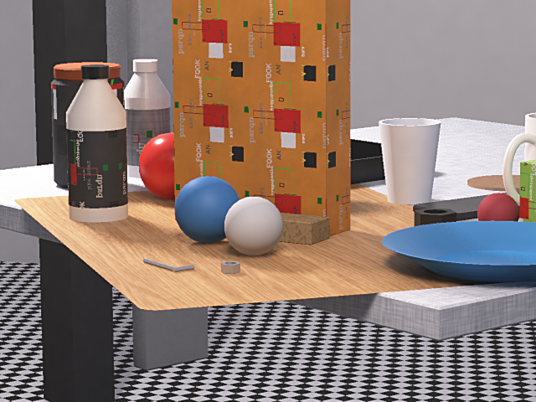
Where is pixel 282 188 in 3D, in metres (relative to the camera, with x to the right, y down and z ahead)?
(0.015, -0.012, 1.879)

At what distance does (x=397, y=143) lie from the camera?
6.682 ft

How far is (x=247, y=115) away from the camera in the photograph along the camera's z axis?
74.38 inches

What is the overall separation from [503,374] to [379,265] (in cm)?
215.1

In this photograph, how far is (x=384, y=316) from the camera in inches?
62.99

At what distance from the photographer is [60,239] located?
186.3 cm

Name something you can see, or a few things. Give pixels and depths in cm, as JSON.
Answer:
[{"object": "nut", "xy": [230, 267], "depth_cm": 168.6}, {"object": "ball", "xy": [253, 226], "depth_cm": 174.0}]

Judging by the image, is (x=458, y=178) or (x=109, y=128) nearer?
(x=109, y=128)

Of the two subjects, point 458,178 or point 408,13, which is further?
point 408,13

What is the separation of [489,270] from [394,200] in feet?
1.480

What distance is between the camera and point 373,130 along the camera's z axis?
8.825 feet

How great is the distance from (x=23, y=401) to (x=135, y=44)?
75.8cm

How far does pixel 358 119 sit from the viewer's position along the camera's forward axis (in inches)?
182.43

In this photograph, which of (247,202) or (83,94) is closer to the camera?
(247,202)

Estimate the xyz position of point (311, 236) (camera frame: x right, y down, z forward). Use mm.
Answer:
(44, 35, 1820)

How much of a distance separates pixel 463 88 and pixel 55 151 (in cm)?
247.6

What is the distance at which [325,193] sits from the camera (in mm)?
1852

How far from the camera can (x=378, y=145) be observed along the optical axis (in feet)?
7.676
